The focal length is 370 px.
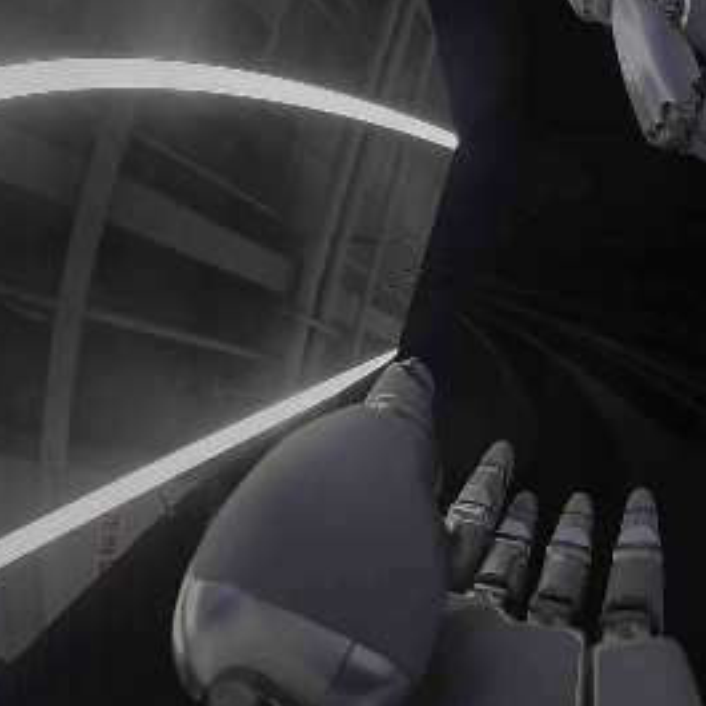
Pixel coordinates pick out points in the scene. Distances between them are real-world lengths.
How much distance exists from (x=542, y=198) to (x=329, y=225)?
5.607 feet

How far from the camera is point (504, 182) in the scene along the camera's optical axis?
4.583 feet

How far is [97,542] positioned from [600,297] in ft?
8.555

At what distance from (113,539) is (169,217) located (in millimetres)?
1521

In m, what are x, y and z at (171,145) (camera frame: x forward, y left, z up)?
(1.935, 1.091, 0.987)

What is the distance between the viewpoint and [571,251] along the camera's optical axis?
107.4 centimetres

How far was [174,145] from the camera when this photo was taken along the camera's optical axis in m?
1.949

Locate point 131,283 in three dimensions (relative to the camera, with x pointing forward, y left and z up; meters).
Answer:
(1.930, 1.290, 0.330)

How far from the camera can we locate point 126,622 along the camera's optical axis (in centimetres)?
61.5

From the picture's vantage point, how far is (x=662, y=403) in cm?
68.5

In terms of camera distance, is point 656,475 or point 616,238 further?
point 616,238

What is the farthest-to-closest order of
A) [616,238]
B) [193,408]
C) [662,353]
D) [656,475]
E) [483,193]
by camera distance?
[193,408] → [483,193] → [616,238] → [662,353] → [656,475]

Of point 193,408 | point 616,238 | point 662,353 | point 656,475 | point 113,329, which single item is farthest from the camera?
point 193,408

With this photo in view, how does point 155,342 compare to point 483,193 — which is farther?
point 155,342

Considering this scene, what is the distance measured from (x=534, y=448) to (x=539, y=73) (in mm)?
1076

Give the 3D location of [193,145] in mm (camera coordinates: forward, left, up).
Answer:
(2042, 1000, 1024)

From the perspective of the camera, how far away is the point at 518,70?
3.790ft

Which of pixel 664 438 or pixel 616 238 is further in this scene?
pixel 616 238

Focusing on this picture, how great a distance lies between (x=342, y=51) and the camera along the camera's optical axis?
261.1 centimetres

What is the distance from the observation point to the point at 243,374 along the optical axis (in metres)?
2.659

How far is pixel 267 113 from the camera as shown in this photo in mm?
2360

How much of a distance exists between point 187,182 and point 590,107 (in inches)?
83.69

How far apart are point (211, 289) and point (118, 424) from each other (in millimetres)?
914
